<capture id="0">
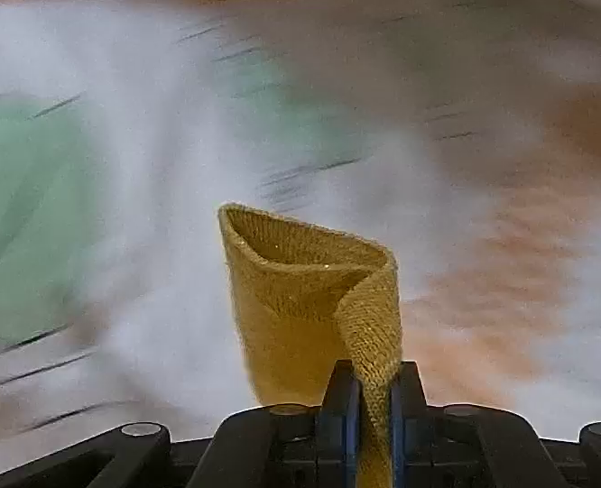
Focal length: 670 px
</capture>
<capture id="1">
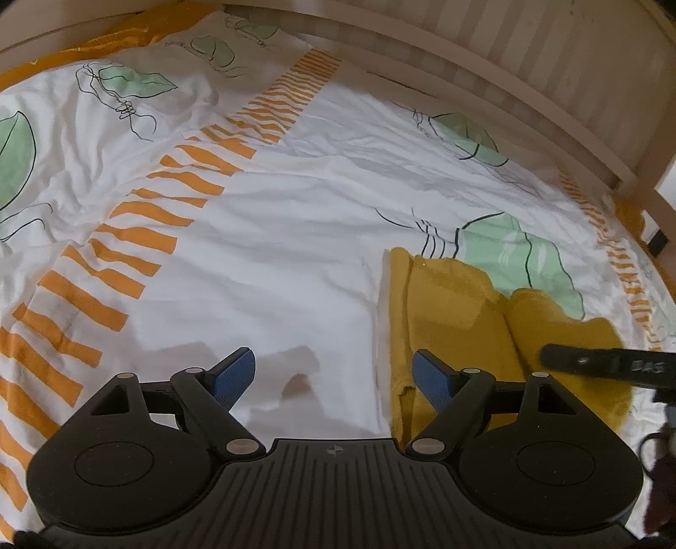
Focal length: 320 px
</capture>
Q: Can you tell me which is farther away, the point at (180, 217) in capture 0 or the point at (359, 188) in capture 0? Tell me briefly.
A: the point at (359, 188) in capture 0
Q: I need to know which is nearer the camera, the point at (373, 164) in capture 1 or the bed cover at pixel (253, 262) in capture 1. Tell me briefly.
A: The nearer one is the bed cover at pixel (253, 262) in capture 1.
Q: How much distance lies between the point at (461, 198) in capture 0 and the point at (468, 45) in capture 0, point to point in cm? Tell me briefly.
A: Roughly 27.8 cm.
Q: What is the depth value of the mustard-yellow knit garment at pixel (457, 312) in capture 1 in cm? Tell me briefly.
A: Roughly 26.3 cm.
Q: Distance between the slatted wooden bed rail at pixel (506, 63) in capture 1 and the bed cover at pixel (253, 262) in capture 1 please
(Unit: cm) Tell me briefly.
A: My estimate is 106.2 cm.
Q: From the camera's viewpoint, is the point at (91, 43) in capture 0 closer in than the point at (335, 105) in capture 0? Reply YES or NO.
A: YES
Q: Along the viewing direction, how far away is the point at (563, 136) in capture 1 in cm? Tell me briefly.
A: About 83.7 cm from the camera.
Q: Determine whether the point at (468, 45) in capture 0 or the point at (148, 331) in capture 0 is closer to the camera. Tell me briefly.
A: The nearer one is the point at (148, 331) in capture 0.
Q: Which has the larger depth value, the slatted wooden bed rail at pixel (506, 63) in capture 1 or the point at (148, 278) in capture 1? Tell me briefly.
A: Looks like the slatted wooden bed rail at pixel (506, 63) in capture 1.
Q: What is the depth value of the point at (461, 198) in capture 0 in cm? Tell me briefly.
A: Estimated at 55.4 cm.
